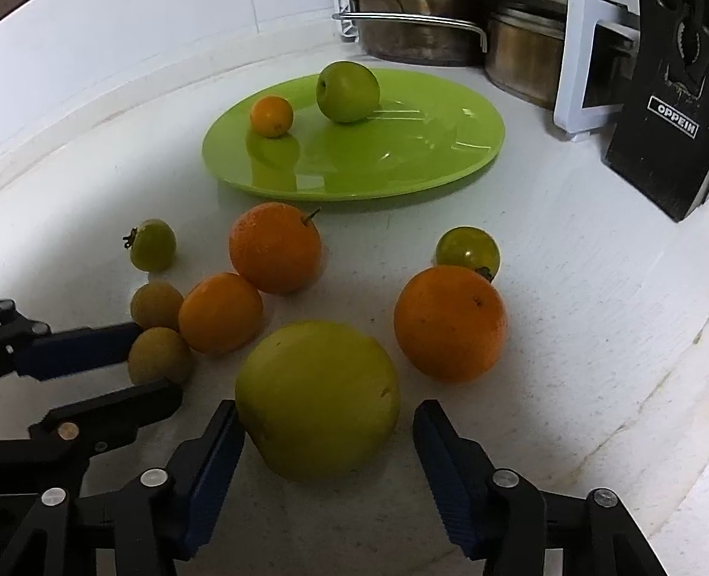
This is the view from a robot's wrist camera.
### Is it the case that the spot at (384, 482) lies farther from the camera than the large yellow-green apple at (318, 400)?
Yes

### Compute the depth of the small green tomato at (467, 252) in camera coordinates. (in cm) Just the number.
14.7

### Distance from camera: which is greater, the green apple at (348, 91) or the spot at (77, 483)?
green apple at (348, 91)

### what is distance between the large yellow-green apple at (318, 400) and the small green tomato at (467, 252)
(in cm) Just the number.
9.2

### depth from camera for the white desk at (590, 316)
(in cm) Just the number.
14.7

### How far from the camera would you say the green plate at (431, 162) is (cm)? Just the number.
20.8

